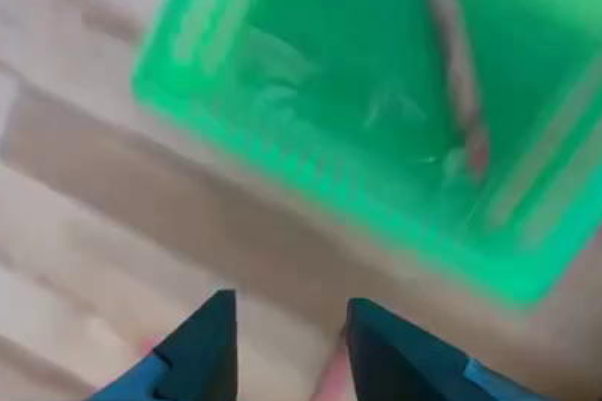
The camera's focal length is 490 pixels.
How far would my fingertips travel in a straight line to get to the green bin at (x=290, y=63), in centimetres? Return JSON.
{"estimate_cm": 12.8}
